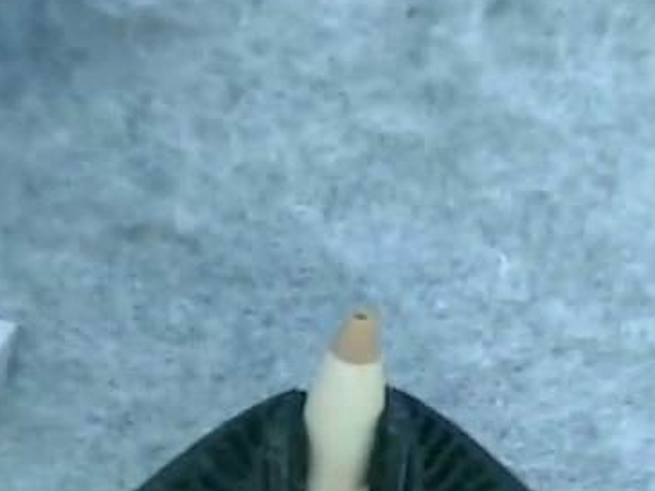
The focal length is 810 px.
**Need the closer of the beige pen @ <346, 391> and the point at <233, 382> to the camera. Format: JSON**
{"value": "beige pen @ <346, 391>"}

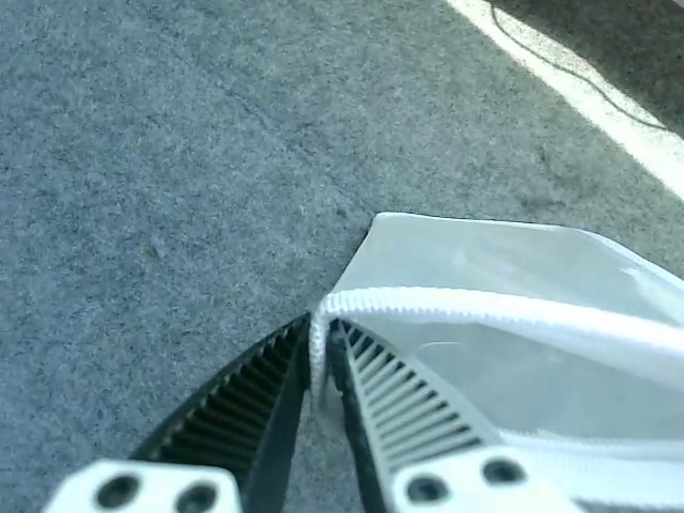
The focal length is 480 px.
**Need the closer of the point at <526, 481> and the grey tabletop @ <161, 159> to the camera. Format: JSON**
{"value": "point at <526, 481>"}

